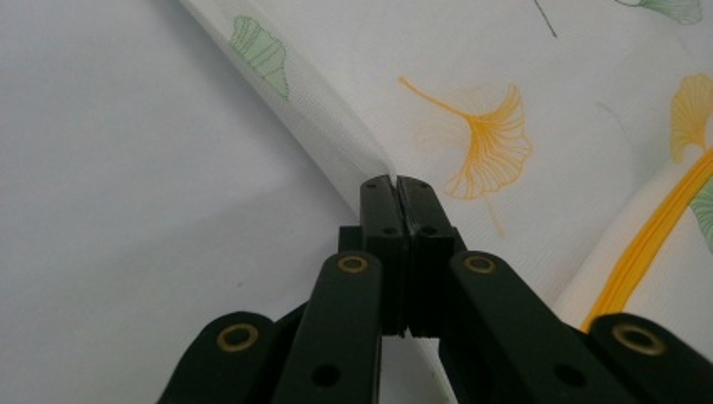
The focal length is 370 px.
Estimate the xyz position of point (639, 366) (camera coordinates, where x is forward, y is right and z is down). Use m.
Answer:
(0.053, 0.042, 0.024)

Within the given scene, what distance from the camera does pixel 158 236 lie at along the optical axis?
0.127 m

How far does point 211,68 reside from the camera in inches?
5.37

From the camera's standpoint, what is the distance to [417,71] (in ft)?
0.576

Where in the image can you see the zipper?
[648,241]

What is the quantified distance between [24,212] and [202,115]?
6.5 cm

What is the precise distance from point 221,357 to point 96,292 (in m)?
0.090

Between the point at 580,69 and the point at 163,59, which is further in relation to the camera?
the point at 580,69

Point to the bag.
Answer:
(547, 101)

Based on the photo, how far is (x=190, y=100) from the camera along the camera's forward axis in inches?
5.53

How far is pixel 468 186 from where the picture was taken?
174mm

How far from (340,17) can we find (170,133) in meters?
0.093

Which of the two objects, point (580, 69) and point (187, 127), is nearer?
point (187, 127)

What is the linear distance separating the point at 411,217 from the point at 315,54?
0.347 ft

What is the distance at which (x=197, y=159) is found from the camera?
0.449 feet

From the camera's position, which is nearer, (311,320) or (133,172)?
(311,320)

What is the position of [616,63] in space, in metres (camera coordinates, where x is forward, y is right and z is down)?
(0.213, 0.153, -0.082)

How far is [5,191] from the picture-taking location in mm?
117

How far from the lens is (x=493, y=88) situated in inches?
7.35
